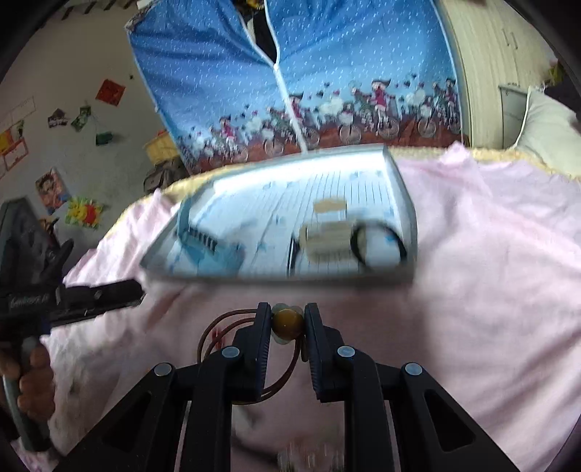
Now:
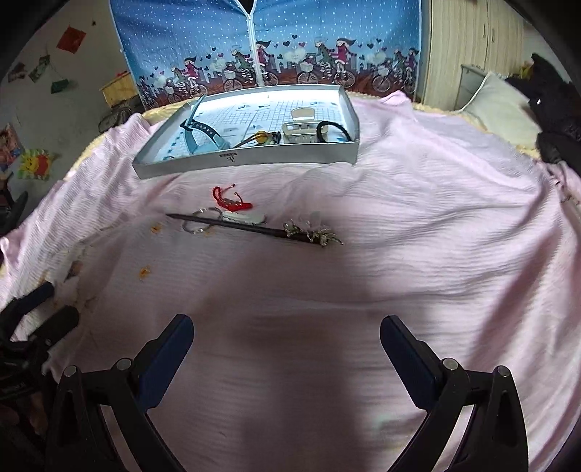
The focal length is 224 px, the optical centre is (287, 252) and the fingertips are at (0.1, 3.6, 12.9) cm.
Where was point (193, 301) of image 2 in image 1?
out of view
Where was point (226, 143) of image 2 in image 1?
[241, 248]
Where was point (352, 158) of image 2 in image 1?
[404, 278]
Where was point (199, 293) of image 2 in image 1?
out of view
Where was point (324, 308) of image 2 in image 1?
out of view
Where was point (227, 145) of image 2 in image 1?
[241, 250]
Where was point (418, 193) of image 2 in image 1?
[498, 335]
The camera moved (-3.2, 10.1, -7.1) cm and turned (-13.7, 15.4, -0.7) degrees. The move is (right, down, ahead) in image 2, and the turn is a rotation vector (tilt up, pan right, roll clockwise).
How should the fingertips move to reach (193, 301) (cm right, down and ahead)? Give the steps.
Same point in image 1: out of view, so can't triangulate
Depth ~ 14.9 cm
Right of the camera ~ -6.8 cm
Down from the camera ~ 3.5 cm
From the fingertips = (right, down, depth) - fingertips = (-6.8, 3.5, 14.9) - (0.1, 3.6, 12.9) = (-6.9, -0.1, 2.0) cm
Is that point where the fingertips would close? no
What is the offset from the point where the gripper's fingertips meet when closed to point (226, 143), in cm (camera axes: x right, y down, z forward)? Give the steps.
Same point in image 1: (241, 248)
Lens distortion: too large to triangulate
Depth ~ 28.7 cm
Right of the camera ~ -8.7 cm
Down from the camera ~ -15.7 cm
From the fingertips = (right, down, depth) - fingertips = (-8.7, -15.7, 28.7) - (0.1, 3.6, 12.9) = (-8.8, -19.3, 15.8) cm
Is that point where the fingertips would close? no
